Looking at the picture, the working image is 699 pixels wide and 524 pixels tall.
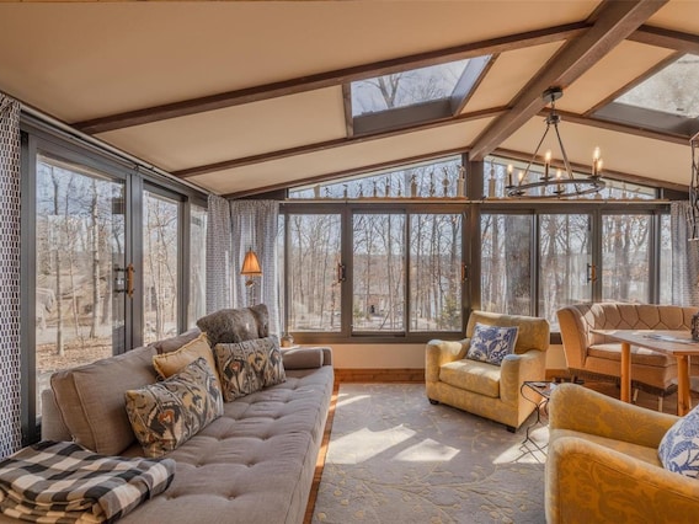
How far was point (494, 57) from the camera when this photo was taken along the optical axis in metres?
2.20

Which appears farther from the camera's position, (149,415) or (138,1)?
(149,415)

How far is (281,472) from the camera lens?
1.62 metres

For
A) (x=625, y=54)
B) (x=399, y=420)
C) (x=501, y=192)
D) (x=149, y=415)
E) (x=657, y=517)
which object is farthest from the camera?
(x=501, y=192)

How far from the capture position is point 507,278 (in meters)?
4.49

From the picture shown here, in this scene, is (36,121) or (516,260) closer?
(36,121)

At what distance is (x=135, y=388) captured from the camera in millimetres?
1961

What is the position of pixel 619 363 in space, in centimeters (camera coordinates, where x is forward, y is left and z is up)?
(352, -259, -97)

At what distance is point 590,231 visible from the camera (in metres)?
4.48

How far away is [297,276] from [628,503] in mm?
3691

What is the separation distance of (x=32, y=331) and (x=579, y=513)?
255cm

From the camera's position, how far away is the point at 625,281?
446 cm

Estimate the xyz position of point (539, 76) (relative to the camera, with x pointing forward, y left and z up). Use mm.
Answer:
(2475, -1271, 1234)

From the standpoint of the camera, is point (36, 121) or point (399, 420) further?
point (399, 420)

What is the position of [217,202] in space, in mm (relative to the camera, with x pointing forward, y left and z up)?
(4079, 1399, 635)

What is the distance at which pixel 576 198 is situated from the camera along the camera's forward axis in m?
4.32

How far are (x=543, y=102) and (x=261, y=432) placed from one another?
9.01 feet

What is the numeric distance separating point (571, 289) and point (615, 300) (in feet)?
1.79

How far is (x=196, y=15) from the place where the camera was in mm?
1416

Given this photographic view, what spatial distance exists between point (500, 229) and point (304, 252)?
2.38 metres

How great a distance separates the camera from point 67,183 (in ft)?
7.41

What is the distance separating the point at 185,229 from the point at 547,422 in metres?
3.69

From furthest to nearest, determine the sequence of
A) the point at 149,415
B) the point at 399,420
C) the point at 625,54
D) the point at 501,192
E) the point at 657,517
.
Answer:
the point at 501,192, the point at 399,420, the point at 625,54, the point at 149,415, the point at 657,517
